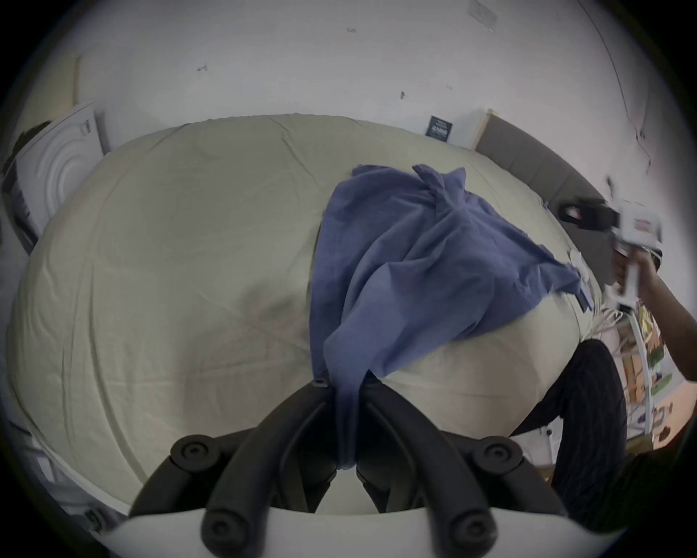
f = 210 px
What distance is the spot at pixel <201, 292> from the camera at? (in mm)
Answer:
Approx. 166 millimeters
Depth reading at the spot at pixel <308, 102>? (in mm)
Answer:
Approx. 712 millimeters
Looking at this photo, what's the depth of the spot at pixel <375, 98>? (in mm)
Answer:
Approx. 762 millimeters
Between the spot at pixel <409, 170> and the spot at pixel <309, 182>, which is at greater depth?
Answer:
The spot at pixel <409, 170>
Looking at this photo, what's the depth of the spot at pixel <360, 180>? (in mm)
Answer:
Approx. 284 millimeters
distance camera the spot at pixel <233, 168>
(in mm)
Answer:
Approx. 301 millimeters
